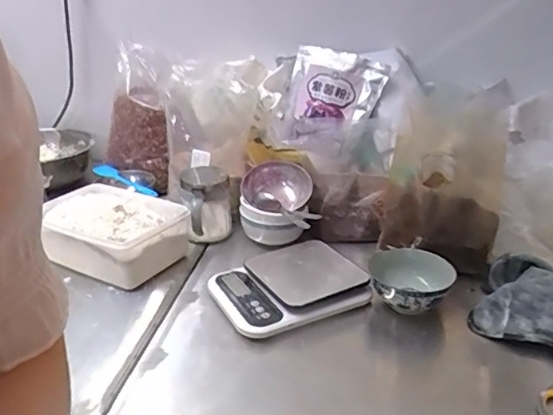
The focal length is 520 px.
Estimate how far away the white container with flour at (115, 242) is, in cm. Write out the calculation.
Edge pixels: (43, 215), (187, 252)
Physical size ~ 23.2 cm
Size in the image = sqrt((187 - 43)**2 + (252 - 215)**2) = 149 px
Distance from the camera = focal length * physical size / size in the image = 520 * 23.2 / 149 = 81.0 cm
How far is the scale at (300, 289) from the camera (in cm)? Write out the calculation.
Edge pixels: (222, 311), (358, 266)
Physical size ~ 20.1 cm
Size in the image = sqrt((358 - 222)**2 + (311 - 266)**2) = 143 px
Distance from the camera = focal length * physical size / size in the image = 520 * 20.1 / 143 = 73.1 cm
